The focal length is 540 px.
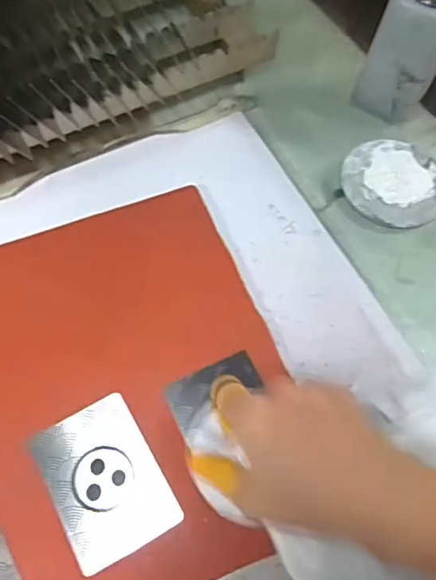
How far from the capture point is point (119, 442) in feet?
1.12

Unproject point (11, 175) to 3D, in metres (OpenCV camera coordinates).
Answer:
(-0.169, -0.094, 0.439)

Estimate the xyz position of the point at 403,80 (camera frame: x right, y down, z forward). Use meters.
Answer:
(0.148, -0.168, 0.436)

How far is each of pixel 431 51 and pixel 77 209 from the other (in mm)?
295

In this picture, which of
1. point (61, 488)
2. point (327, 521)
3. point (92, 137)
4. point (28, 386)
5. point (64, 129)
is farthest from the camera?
point (92, 137)

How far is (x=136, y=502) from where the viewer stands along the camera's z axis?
32.7 centimetres

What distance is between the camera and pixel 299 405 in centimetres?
28.7

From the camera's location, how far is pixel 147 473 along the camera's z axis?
33.4 centimetres

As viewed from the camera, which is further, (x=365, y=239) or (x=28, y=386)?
(x=365, y=239)

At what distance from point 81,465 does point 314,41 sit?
439 millimetres

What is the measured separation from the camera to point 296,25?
540 millimetres

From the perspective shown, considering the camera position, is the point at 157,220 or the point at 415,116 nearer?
the point at 157,220

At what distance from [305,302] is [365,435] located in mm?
148

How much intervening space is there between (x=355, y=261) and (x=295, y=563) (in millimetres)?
218

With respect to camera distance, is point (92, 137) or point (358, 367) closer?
point (358, 367)

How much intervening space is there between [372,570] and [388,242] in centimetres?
23.8

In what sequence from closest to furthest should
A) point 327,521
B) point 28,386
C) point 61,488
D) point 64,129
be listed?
point 327,521
point 61,488
point 28,386
point 64,129

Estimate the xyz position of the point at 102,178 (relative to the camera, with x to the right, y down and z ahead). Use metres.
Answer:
(-0.094, -0.090, 0.437)

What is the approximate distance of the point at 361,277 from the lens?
41.4 centimetres

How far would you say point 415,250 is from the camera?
0.43 m

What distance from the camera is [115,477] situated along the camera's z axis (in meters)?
0.33

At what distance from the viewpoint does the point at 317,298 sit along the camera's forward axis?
0.40 m

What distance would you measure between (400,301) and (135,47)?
0.30 meters
